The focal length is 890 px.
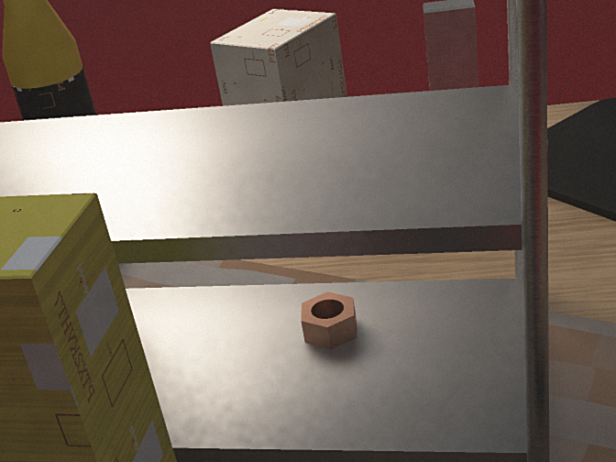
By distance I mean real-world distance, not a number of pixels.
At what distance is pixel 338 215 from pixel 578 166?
0.351 metres

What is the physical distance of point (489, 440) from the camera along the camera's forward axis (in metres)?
0.450

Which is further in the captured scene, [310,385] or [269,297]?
[269,297]

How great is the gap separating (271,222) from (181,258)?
0.046m

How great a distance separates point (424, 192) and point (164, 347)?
0.740 feet

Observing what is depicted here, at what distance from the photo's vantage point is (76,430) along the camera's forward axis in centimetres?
33.9

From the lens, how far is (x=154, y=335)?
1.872ft

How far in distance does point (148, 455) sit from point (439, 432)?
0.154 meters

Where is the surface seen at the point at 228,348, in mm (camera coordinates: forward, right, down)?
(547, -49, 73)

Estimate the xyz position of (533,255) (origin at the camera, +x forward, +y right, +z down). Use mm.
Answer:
(375, 95, 10)

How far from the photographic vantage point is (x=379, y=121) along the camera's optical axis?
1.591 ft

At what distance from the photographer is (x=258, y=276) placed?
63.7cm

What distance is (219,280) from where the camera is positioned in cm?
64.0

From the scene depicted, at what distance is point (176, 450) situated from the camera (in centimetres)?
47.9

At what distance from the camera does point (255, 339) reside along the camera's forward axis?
551 mm

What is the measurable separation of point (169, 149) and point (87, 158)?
4.8 centimetres

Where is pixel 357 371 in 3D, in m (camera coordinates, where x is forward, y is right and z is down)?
(0.511, 0.029, 0.081)

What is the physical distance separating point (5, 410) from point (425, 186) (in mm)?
207

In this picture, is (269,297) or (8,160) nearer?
(8,160)

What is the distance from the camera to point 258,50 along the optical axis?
65.8 centimetres
